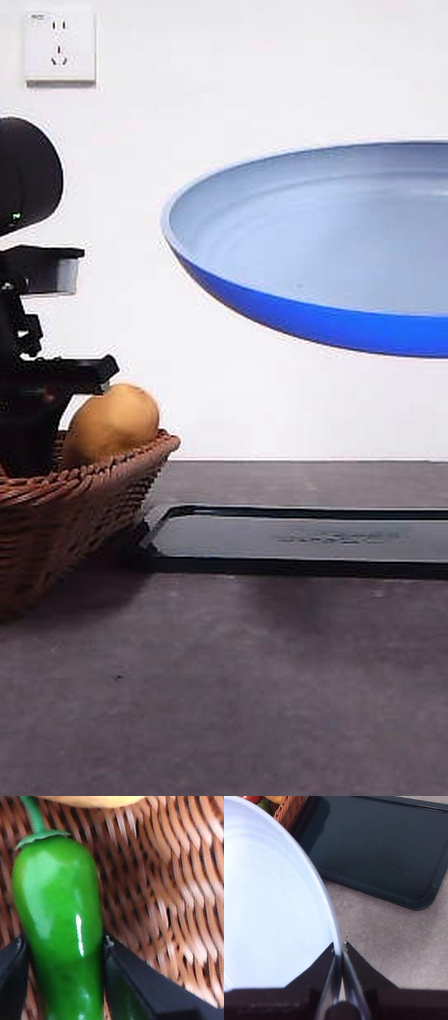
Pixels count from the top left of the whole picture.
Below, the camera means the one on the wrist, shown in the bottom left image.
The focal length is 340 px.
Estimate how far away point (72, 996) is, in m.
0.114
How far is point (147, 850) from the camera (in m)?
0.157
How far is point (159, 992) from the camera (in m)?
0.086
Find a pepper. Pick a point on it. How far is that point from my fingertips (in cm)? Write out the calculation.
Where the fingertips would meet: pixel (67, 957), depth: about 12.3 cm
Pepper: pixel (61, 943), depth: about 11.2 cm
Ahead = object depth - fingertip depth = 11.2 - 12.3 = -1.1 cm
Right of the fingertips: about -0.2 cm
Down from the fingertips: about -0.7 cm
Distance = sqrt(ahead^2 + right^2 + down^2) = sqrt((-1.1)^2 + (-0.2)^2 + (-0.7)^2) = 1.3 cm
